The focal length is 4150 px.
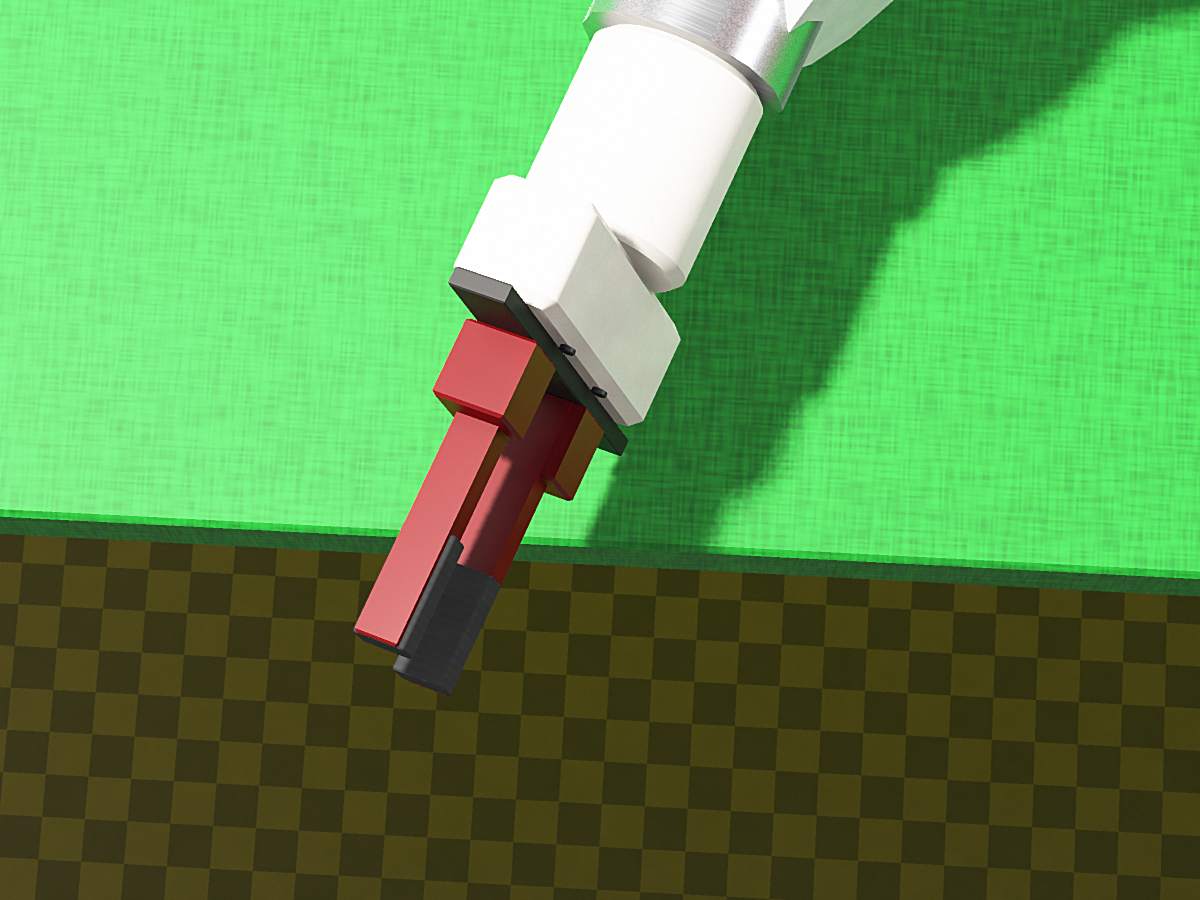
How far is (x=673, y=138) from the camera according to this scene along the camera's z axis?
1.20m

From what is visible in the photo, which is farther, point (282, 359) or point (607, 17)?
point (282, 359)

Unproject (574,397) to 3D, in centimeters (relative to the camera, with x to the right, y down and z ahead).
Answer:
(-0.7, -1.5, 121.4)

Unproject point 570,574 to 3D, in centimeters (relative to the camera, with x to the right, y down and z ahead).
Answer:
(-1.6, 6.7, 223.7)

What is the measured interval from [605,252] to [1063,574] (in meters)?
0.20

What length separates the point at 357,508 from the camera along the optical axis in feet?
4.24

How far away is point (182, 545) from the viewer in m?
2.24

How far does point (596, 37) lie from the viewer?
4.002ft

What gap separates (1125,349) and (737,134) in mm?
164

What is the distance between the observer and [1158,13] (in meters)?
1.33

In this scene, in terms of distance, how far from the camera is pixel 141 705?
2223 millimetres

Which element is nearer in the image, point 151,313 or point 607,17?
point 607,17

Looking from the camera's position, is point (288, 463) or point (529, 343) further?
point (288, 463)

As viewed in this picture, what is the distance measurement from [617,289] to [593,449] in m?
0.06

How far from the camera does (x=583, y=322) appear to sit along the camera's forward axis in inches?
46.49

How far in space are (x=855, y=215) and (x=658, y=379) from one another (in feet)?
0.35

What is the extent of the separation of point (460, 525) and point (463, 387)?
1.54 inches

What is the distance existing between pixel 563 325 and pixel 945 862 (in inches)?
42.20

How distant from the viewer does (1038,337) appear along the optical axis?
130.1 centimetres

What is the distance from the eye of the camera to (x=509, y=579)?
223.6 cm

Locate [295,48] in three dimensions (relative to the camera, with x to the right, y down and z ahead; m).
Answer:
(-0.097, -0.129, 1.327)
